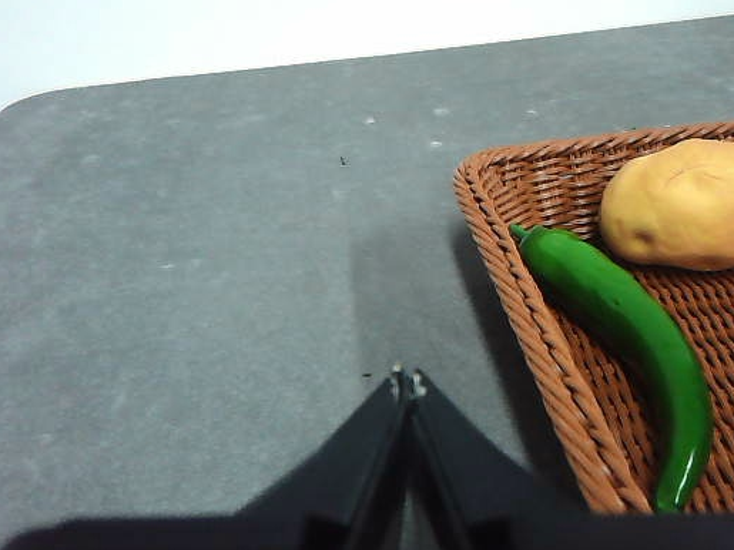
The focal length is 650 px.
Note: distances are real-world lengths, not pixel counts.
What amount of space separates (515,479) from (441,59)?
68.8 cm

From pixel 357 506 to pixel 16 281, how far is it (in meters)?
0.393

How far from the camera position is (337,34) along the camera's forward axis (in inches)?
29.04

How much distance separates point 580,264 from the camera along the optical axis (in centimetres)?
28.8

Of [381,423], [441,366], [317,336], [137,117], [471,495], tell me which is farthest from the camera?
[137,117]

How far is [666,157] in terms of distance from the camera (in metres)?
0.310

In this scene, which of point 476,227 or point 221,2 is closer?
point 476,227

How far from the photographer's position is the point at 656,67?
625 mm

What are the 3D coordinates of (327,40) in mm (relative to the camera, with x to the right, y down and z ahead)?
(-45, -268, 740)

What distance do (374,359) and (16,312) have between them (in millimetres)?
213

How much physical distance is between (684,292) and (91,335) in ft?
1.007

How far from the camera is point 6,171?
55.9 cm

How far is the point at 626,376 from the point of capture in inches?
10.61

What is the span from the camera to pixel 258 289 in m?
0.379

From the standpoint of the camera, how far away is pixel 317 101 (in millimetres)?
636

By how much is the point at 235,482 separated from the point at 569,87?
1.621 feet

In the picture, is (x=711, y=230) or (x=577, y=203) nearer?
(x=711, y=230)

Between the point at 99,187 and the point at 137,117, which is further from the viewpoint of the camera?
the point at 137,117

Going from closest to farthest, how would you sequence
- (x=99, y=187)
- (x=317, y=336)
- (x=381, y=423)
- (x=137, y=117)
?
(x=381, y=423) → (x=317, y=336) → (x=99, y=187) → (x=137, y=117)

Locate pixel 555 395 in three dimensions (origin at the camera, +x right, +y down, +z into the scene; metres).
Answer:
(0.059, 0.038, 0.200)

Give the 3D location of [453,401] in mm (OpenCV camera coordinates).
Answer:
(39, 56, 288)

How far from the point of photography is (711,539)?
5.3cm

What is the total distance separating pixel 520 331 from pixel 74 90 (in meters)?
0.670
